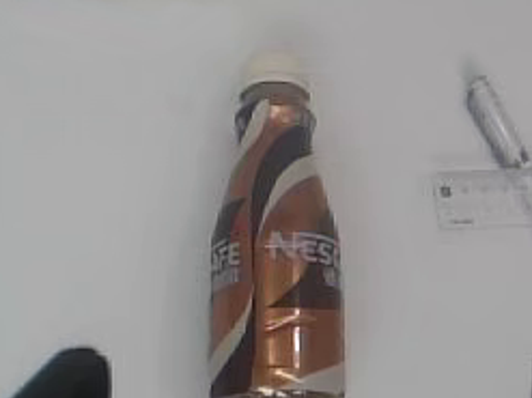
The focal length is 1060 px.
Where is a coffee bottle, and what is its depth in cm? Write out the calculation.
Pixel: (281, 276)
Opposite edges: (212, 246), (339, 246)
Size in pixels = 339 - 212 = 127 px
True size ≈ 5.4 cm
Distance from the camera = focal length × true size / size in pixels = 1060 × 5.4 / 127 = 45.1 cm
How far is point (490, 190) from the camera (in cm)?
51.9
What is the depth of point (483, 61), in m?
0.550
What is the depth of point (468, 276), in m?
0.503
